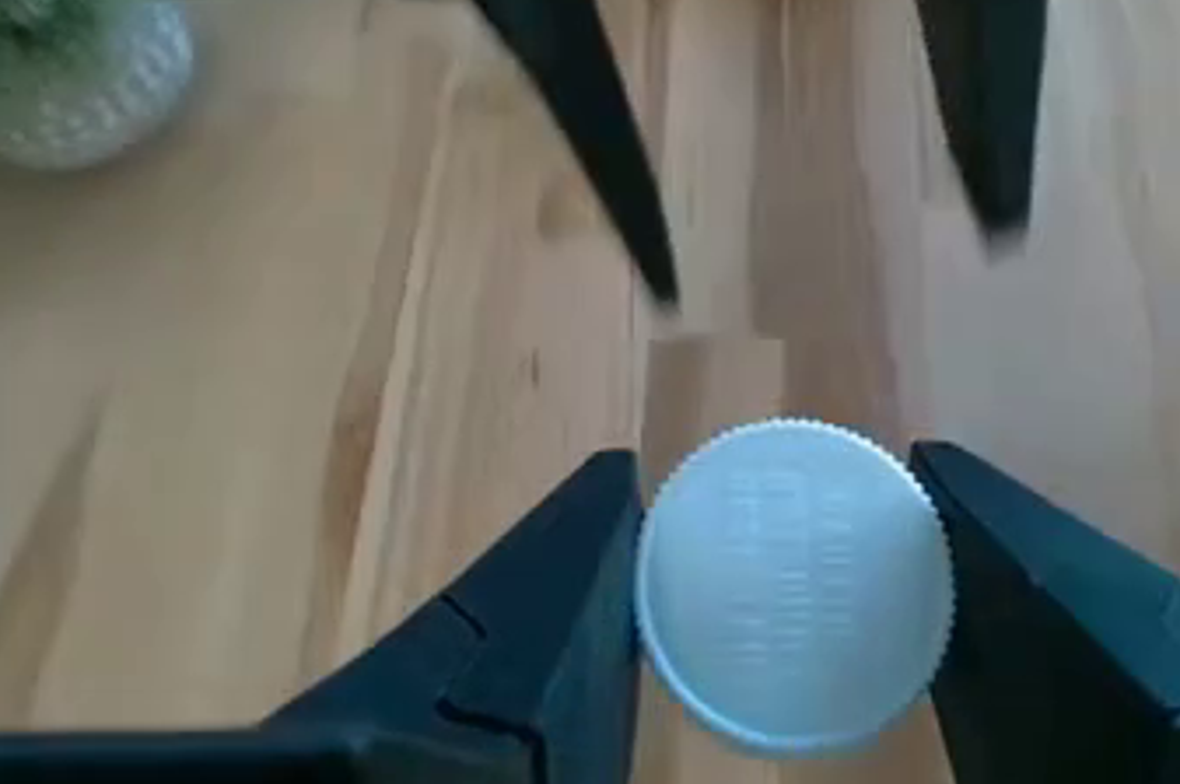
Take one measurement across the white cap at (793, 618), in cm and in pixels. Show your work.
Actual size: about 2.6 cm
Edges: (793, 421), (793, 754)
Size in pixels = 754 - 421 = 333 px
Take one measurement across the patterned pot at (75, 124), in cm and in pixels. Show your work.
Actual size: about 7.8 cm
Edges: (24, 166), (186, 32)
Size in pixels = sqrt((186 - 24)^2 + (166 - 32)^2) = 210 px
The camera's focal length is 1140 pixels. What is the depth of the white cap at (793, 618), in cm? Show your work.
Depth = focal length * actual size / size in pixels = 1140 * 2.6 / 333 = 8.9 cm
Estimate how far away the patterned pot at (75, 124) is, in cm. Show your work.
Depth = focal length * actual size / size in pixels = 1140 * 7.8 / 210 = 42.3 cm
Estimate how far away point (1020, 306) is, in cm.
35.4
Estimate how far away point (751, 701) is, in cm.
8.7
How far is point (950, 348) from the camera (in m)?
0.351
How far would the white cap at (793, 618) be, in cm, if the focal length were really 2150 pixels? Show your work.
Depth = focal length * actual size / size in pixels = 2150 * 2.6 / 333 = 16.8 cm
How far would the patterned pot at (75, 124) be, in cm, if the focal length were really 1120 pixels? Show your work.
Depth = focal length * actual size / size in pixels = 1120 * 7.8 / 210 = 41.6 cm
